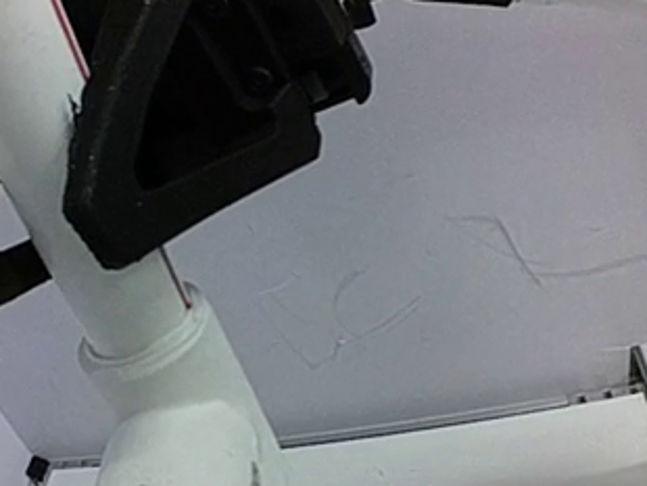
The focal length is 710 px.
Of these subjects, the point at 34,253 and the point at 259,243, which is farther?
the point at 259,243

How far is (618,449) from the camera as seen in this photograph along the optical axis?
0.636 meters

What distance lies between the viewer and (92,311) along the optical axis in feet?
0.445

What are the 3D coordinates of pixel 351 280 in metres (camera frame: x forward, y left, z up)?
(0.678, -0.027, -0.036)

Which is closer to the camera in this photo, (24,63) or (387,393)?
(24,63)

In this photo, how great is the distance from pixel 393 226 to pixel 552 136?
16.4 cm

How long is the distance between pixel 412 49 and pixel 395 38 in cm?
1.6

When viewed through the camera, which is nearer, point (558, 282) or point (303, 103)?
point (303, 103)

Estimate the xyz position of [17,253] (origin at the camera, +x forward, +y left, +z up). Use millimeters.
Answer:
(134, 61, -2)

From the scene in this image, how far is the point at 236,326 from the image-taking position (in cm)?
71.4

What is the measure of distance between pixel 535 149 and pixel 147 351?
1.682ft

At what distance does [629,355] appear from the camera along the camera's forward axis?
2.325 feet

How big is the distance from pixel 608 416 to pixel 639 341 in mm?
88

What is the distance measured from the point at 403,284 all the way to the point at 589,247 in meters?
0.182

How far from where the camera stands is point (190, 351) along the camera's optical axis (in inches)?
5.82

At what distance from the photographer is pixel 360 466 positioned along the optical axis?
71.5 cm

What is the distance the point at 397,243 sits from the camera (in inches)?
25.67

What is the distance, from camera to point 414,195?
2.052 ft

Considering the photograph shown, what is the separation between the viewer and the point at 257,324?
71.1 cm

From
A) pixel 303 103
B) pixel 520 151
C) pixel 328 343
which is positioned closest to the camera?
pixel 303 103

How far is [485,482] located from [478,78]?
37.8 centimetres

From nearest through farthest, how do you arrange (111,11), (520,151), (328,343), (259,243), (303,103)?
1. (111,11)
2. (303,103)
3. (520,151)
4. (259,243)
5. (328,343)

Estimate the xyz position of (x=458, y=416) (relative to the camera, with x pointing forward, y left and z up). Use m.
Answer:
(0.757, -0.149, -0.189)
